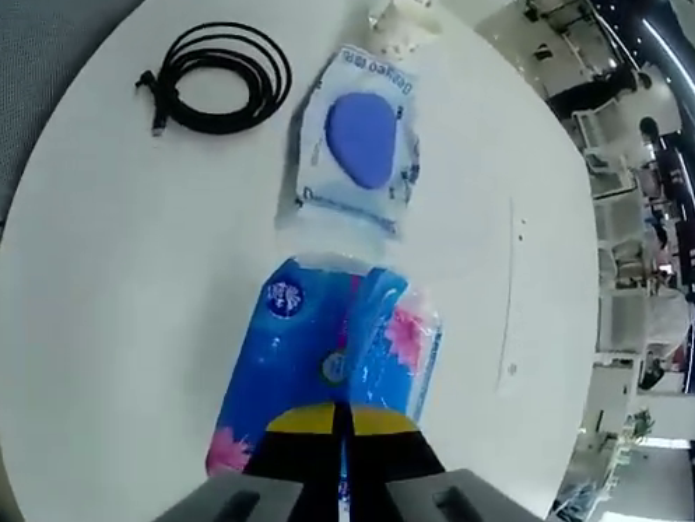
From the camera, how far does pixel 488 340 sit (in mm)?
337

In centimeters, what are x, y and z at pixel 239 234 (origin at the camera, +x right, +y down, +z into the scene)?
(-8.0, -2.0, 21.0)

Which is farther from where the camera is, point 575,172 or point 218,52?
point 575,172

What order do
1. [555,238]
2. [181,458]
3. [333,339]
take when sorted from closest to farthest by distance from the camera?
[333,339]
[181,458]
[555,238]

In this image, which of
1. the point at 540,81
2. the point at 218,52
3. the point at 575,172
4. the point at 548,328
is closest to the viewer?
the point at 218,52

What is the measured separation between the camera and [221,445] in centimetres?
11.0

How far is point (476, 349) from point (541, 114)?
0.665 m

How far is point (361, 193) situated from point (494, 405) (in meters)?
0.329

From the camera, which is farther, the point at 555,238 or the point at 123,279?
the point at 555,238

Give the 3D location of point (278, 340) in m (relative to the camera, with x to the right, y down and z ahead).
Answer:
(-0.031, 0.036, 0.128)

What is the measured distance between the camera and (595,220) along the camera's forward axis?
0.722 m

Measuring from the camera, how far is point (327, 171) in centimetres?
24.3

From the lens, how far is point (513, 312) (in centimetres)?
37.3

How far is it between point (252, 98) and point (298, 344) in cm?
21.5

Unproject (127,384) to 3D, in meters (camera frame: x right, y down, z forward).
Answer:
(-0.155, 0.085, 0.152)

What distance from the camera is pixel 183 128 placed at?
19.4cm

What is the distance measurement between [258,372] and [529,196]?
20.13 inches

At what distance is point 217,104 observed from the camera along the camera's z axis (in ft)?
0.689

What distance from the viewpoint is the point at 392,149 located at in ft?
0.918

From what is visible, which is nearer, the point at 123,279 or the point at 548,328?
the point at 123,279

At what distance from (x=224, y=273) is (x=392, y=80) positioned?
0.268m

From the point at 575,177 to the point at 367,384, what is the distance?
0.897 meters

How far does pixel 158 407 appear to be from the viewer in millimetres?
160
